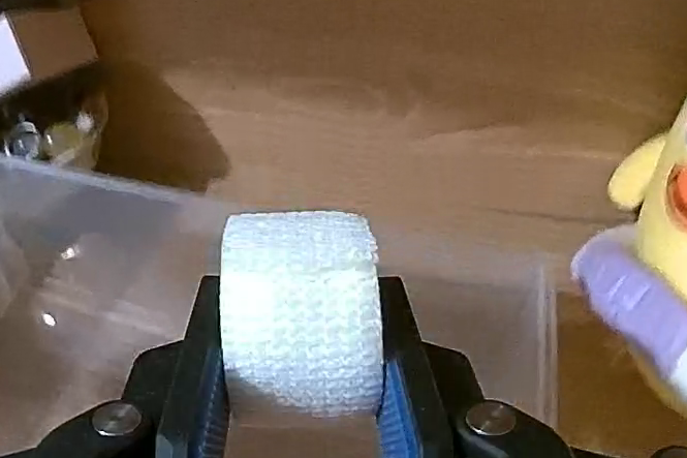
Check which of the white tape roll at (297, 274) and the translucent plastic bin at (9, 297) is farther from the camera.
Answer:
The translucent plastic bin.
how far apart the translucent plastic bin at (9, 297) and the white tape roll at (297, 274)
I need it in meters. A rough figure will do.
Answer:
Just about 0.25 m.
Does the white tape roll at (297, 274) measure less than 0.04 m from side to side? Yes or no?
Answer:
yes
